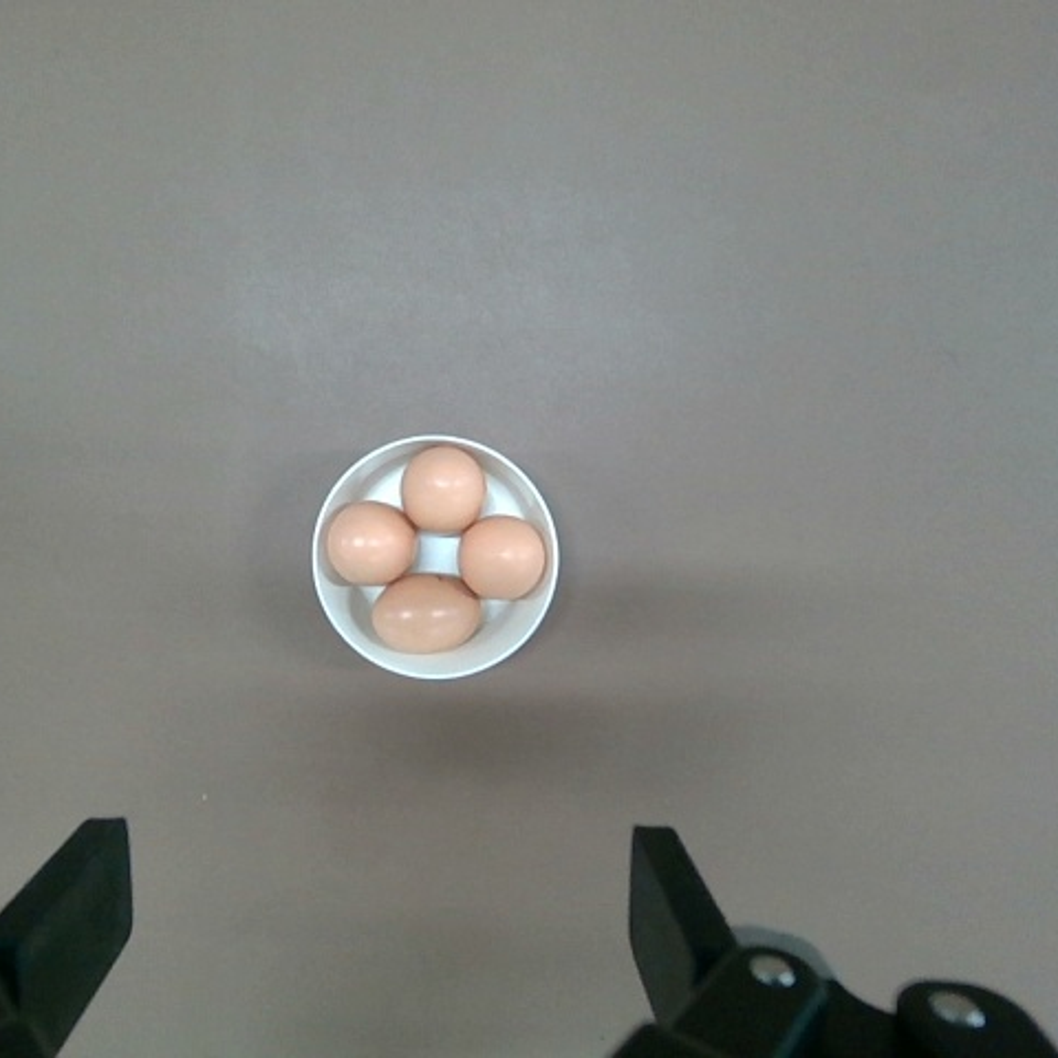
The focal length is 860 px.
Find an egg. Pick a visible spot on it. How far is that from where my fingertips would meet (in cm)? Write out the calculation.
Where the fingertips would meet: pixel (388, 843), depth ≈ 16.4 cm
Egg: pixel (441, 486), depth ≈ 40.4 cm
Ahead = object depth - fingertip depth = 40.4 - 16.4 = 24.0 cm
Right of the fingertips ≈ 1.0 cm
Down from the fingertips ≈ -8.2 cm
Total distance = sqrt(ahead^2 + right^2 + down^2) = sqrt(24.0^2 + 1.0^2 + (-8.2)^2) = 25.4 cm
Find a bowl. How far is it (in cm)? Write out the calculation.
Position in the image: (510, 622)
Edge pixels: (311, 556), (558, 556)
Size in the image = 558 - 311 = 247 px
Physical size ≈ 12.1 cm
Depth = focal length * physical size / size in the image = 860 * 12.1 / 247 = 42.1 cm
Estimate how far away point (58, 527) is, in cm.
47.0
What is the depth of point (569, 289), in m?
0.44
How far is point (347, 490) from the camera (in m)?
0.42
